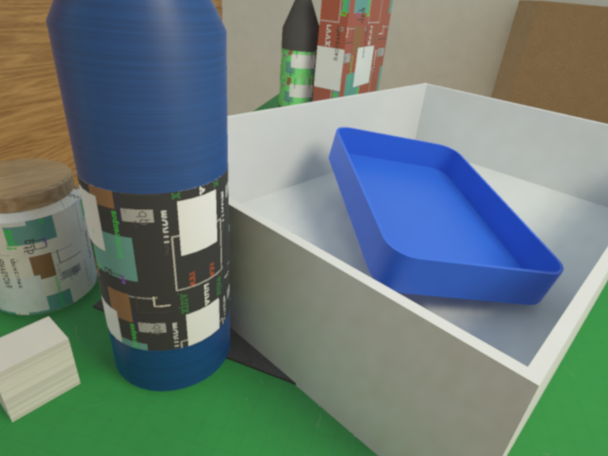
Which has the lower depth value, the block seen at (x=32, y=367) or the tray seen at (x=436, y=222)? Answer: The block is closest.
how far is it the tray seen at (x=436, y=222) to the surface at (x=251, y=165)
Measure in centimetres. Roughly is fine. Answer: It comes to 24 cm.
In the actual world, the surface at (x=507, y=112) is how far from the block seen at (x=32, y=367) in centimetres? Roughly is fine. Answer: Roughly 73 cm.
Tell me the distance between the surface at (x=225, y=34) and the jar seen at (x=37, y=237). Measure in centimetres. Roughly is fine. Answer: Close to 22 cm.
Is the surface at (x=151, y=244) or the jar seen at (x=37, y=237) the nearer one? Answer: The surface at (x=151, y=244) is the nearer one.
